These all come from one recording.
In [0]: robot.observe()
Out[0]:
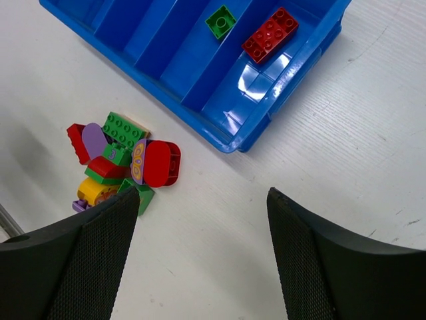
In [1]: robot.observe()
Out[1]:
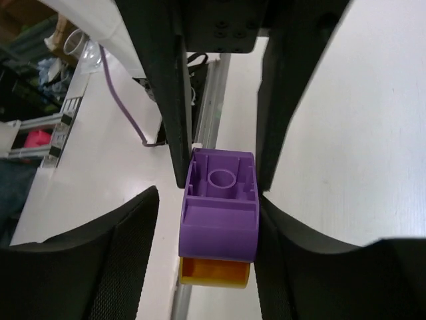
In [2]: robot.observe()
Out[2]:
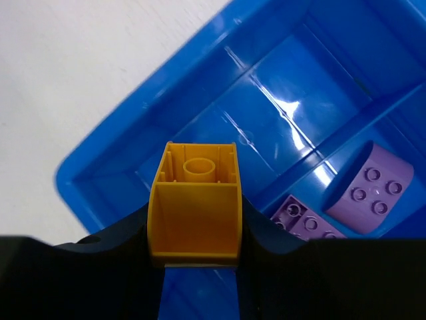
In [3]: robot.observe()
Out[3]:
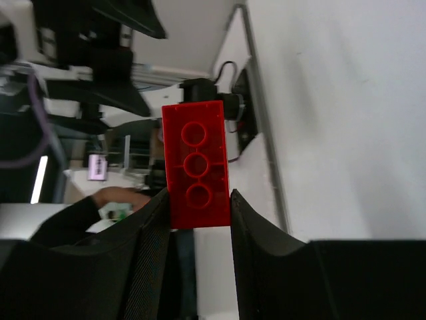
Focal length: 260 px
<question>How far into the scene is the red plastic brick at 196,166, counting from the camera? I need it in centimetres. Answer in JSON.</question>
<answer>{"result_cm": 13.0}</answer>
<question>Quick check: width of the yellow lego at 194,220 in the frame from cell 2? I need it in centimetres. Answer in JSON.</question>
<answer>{"result_cm": 3.3}</answer>
